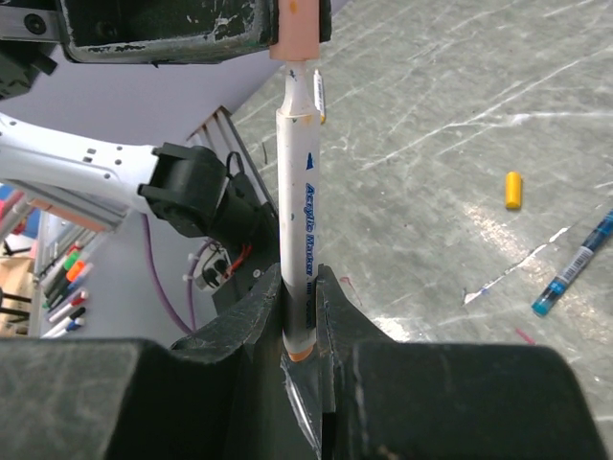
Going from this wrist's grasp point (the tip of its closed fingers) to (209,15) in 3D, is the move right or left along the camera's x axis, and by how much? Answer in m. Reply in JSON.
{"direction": "left", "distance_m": 0.021}

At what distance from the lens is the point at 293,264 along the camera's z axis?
12.2 cm

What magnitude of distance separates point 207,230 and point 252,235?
6.9 cm

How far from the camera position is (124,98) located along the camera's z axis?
24.11 inches

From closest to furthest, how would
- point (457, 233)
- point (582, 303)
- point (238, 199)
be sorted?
point (582, 303)
point (457, 233)
point (238, 199)

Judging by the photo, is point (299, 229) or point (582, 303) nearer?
point (299, 229)

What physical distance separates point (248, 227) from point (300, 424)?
22.9 cm

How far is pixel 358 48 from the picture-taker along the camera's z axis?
0.55 meters

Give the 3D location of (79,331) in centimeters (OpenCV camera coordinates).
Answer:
(-40.2, 17.8, 64.1)

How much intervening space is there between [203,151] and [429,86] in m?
0.27

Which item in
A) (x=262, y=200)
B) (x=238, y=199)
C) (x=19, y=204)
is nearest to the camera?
(x=238, y=199)

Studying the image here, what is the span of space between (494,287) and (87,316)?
0.65 meters

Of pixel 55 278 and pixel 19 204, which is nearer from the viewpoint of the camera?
pixel 55 278

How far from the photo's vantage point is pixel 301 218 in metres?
0.12

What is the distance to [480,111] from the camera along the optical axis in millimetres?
388

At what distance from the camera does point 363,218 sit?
414mm

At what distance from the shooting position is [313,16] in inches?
3.48

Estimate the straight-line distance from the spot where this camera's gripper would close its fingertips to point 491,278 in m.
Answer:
0.23

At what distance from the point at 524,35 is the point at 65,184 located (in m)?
0.51

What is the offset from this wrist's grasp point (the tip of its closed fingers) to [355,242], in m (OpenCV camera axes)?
(0.051, -0.002, 0.257)

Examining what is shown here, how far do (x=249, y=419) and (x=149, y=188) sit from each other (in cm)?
35.3

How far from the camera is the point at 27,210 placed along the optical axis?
107.8 centimetres

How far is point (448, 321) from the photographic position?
32.0 centimetres

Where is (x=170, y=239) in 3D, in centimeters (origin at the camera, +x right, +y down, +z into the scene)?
(-23.1, 1.8, 60.4)

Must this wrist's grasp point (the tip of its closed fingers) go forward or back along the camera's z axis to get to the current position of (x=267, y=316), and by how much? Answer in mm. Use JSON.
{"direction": "back", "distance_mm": 57}

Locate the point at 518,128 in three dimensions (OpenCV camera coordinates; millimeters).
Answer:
(196, -95, 357)

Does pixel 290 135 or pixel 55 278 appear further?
pixel 55 278
